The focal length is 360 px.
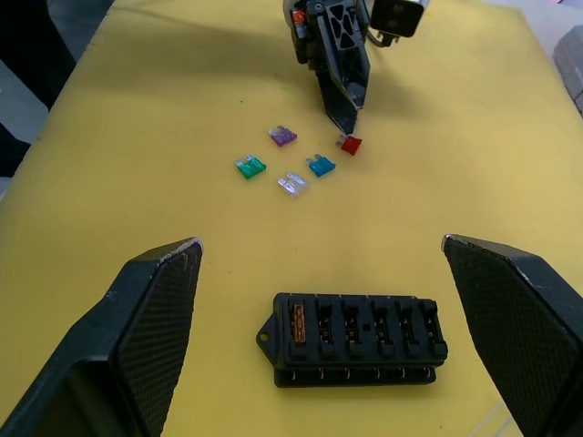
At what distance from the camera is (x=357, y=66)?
28.2cm

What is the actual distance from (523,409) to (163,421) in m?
0.072

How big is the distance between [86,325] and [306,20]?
0.290 meters

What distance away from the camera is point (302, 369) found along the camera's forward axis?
0.178m

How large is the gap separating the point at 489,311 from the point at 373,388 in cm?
13.6

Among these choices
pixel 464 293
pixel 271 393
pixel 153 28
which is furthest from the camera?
pixel 153 28

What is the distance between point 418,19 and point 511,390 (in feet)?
1.013

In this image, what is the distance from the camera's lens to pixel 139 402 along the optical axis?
0.208 feet

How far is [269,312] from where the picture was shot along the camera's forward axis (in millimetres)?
209

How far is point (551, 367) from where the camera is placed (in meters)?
0.062

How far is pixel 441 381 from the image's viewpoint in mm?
207

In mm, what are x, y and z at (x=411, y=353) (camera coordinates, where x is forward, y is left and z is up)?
(184, -62, -71)

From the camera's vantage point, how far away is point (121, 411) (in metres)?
0.062

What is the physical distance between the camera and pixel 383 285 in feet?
0.766

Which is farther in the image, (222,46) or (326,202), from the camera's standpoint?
(222,46)

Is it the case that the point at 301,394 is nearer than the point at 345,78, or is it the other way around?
the point at 301,394

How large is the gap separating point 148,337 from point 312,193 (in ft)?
0.666

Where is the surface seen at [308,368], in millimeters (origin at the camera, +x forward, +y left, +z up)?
(178, -9, -76)

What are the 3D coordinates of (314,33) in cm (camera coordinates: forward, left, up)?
(28.4, -1.9, 14.5)

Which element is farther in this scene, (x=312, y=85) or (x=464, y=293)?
(x=312, y=85)

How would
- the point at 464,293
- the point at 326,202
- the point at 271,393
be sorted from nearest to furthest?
the point at 464,293
the point at 271,393
the point at 326,202

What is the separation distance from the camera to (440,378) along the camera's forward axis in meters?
0.207

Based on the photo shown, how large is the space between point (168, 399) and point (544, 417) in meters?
0.073
